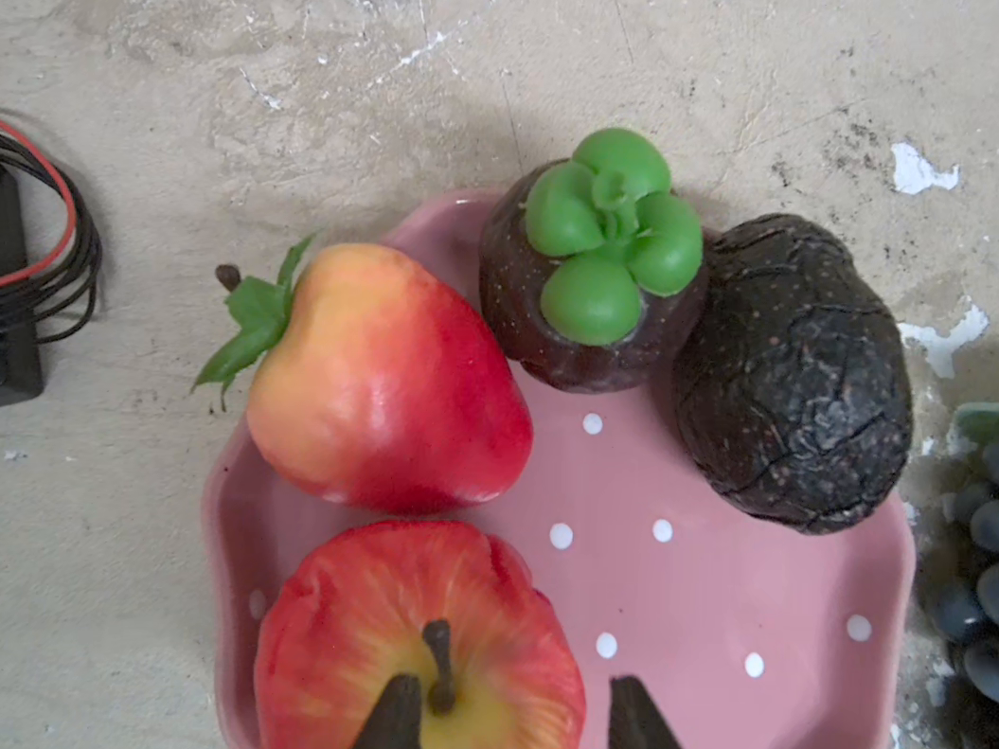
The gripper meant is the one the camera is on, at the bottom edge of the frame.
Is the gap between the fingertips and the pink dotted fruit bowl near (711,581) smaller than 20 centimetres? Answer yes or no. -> Yes.
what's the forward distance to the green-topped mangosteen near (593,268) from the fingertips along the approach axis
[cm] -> 7.5 centimetres.
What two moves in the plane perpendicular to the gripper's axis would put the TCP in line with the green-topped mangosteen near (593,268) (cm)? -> 1.8 centimetres to the right / 4.0 centimetres up.
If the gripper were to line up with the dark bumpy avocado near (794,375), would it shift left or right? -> Right.
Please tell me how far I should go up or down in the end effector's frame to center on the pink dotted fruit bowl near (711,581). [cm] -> 5.4 centimetres down.
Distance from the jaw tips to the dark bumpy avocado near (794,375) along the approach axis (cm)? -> 7.0 centimetres.
